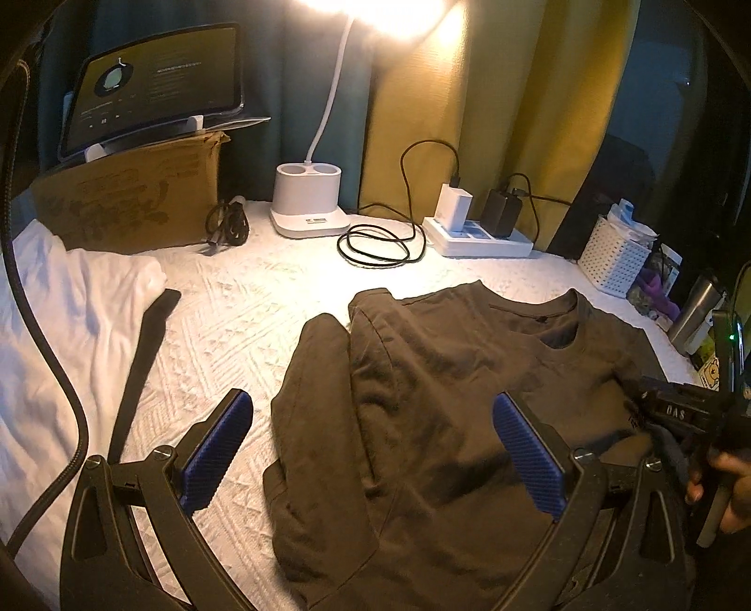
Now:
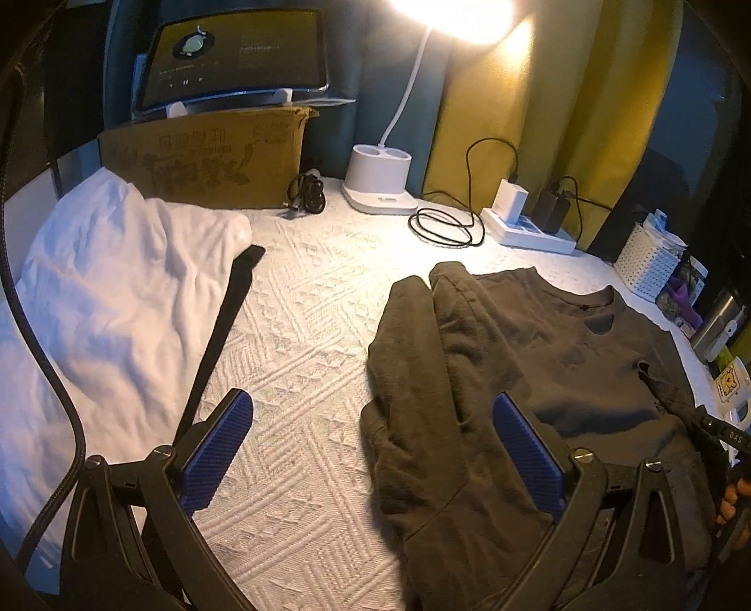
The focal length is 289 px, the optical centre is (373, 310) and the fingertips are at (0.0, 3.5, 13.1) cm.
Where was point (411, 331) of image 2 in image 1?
[313, 384]
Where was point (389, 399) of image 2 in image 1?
[285, 465]
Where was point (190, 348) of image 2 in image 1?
[103, 412]
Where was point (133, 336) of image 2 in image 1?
[56, 401]
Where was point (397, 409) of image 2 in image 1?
[292, 477]
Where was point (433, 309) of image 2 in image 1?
[346, 351]
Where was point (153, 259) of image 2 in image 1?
[76, 316]
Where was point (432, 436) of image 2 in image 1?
[331, 507]
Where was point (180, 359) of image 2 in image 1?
[96, 423]
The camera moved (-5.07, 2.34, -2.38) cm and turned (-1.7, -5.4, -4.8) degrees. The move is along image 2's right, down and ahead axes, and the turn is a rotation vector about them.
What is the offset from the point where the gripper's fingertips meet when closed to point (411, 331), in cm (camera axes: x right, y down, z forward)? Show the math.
In image 1: (313, 384)
Lens distortion: small
With the camera's turn undone = (313, 384) rotated by (1.7, 5.4, 4.8) degrees = (336, 370)
Parallax in x = 336 - 411 = -75 px
Pixels from centre = 336 - 373 = -37 px
Depth = (focal length * move right - pixels from centre * move ahead) / parallax = (289 * (-5.07) - (-37) * (-2.38)) / (-75) = (-1465.23 - 88.06) / (-75) = -1553.29 / (-75) = 20.7 cm
Right of the camera = (x - centre x) * depth / focal length = (411 - 373) * 20.7 / 289 = 2.7 cm
Down from the camera = (y - centre y) * depth / focal length = (331 - 310) * 20.7 / 289 = 1.5 cm
Offset = (right, down, depth) - fingertips = (2.7, 1.5, 20.7) - (0.0, 3.5, 13.1) = (2.7, -2.0, 7.6) cm
Would closing now pinch that exact spot? no
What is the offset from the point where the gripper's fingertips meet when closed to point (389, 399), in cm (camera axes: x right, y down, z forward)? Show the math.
In image 1: (285, 465)
Lens distortion: too large to triangulate
Depth ≈ 16.4 cm
Right of the camera ≈ 0.9 cm
Down from the camera ≈ 5.3 cm
Offset = (right, down, depth) - fingertips = (0.9, 5.3, 16.4) - (0.0, 3.5, 13.1) = (0.9, 1.8, 3.3) cm
Would closing now pinch that exact spot? no
